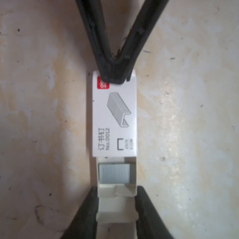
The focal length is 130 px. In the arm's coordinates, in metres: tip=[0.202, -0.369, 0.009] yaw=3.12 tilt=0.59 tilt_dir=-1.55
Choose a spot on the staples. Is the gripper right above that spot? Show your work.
Staples: at (114, 172)
Going straight down, the gripper lands at: (115, 195)
Offset right in the picture ~ -0.001 m
Offset up in the picture ~ 0.015 m
Picture right, in the arm's axes = (cos(yaw), sin(yaw)) = (cos(3.12), sin(3.12)) = (-1.000, 0.022)
Picture up, in the arm's axes = (-sin(yaw), cos(yaw)) = (-0.022, -1.000)
Move = offset right * picture right + offset up * picture up = -0.001 * (-1.000, 0.022) + 0.015 * (-0.022, -1.000) = (0.001, -0.015) m
Goal = tip + move = (0.202, -0.369) + (0.001, -0.015) = (0.203, -0.384) m
Distance to move = sqrt(0.001**2 + (-0.015)**2) = 0.015 m
Lined up (within 0.02 m)? 0.015 < 0.02, so yes
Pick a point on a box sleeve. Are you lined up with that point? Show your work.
Box sleeve: at (114, 115)
Going straight down, the gripper lands at: (115, 195)
Offset right in the picture ~ -0.001 m
Offset up in the picture ~ 0.051 m
Picture right, in the arm's axes = (cos(yaw), sin(yaw)) = (cos(3.12), sin(3.12)) = (-1.000, 0.022)
Picture up, in the arm's axes = (-sin(yaw), cos(yaw)) = (-0.022, -1.000)
Move = offset right * picture right + offset up * picture up = -0.001 * (-1.000, 0.022) + 0.051 * (-0.022, -1.000) = (0.000, -0.051) m
Goal = tip + move = (0.202, -0.369) + (0.000, -0.051) = (0.202, -0.420) m
Distance to move = sqrt(0.000**2 + (-0.051)**2) = 0.051 m
Lined up (within 0.02 m)? 0.051 >= 0.02, so no
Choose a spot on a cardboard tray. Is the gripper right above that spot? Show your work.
Cardboard tray: at (117, 206)
Going straight down, the gripper lands at: (115, 195)
Offset right in the picture ~ 0.001 m
Offset up in the picture ~ -0.005 m
Picture right, in the arm's axes = (cos(yaw), sin(yaw)) = (cos(3.12), sin(3.12)) = (-1.000, 0.022)
Picture up, in the arm's axes = (-sin(yaw), cos(yaw)) = (-0.022, -1.000)
Move = offset right * picture right + offset up * picture up = 0.001 * (-1.000, 0.022) + (-0.005) * (-0.022, -1.000) = (-0.001, 0.005) m
Goal = tip + move = (0.202, -0.369) + (-0.001, 0.005) = (0.201, -0.364) m
Distance to move = sqrt((-0.001)**2 + 0.005**2) = 0.005 m
Lined up (within 0.02 m)? 0.005 < 0.02, so yes
